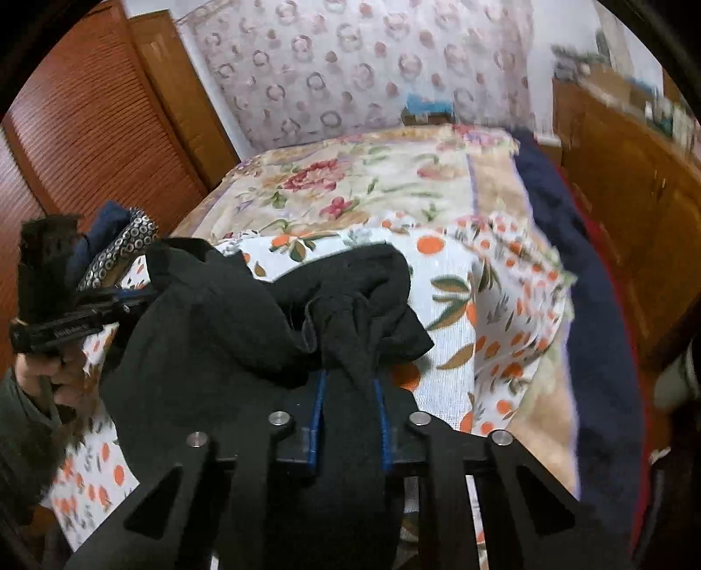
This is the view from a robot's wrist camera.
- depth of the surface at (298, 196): 33.2 inches.
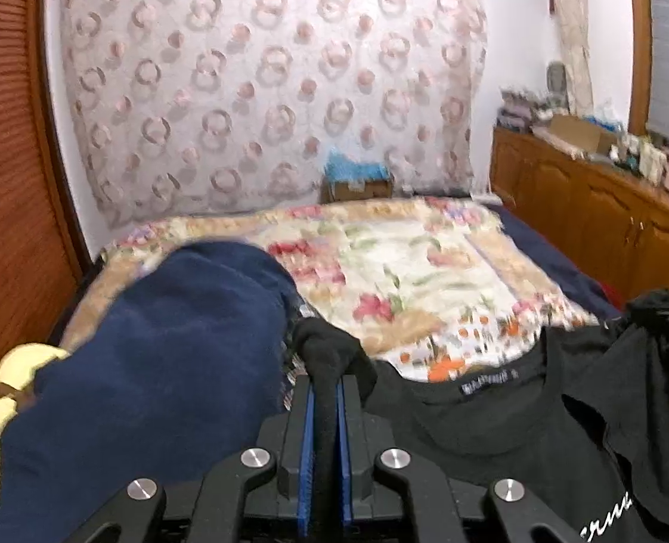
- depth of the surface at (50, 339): 26.6 inches.
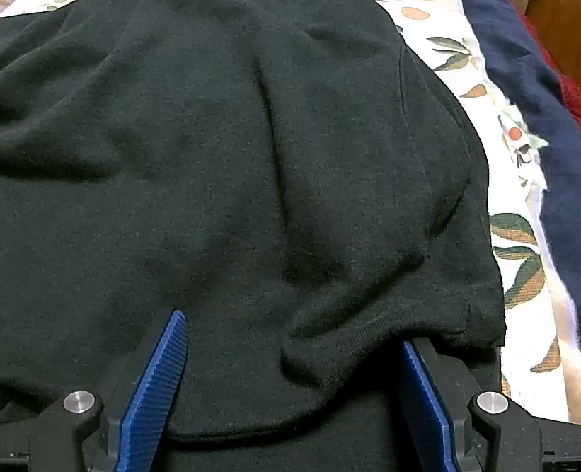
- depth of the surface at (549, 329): 5.7 inches.
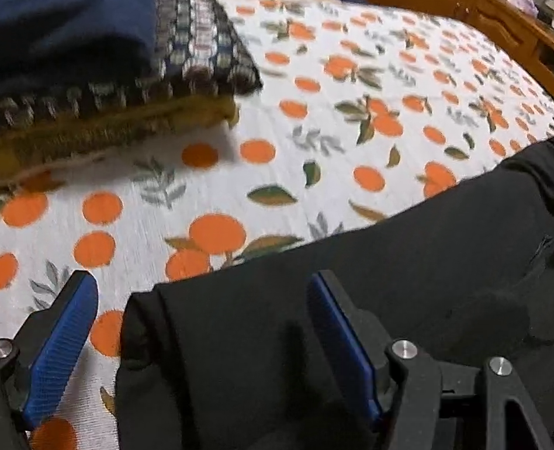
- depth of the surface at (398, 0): 58.8 inches.
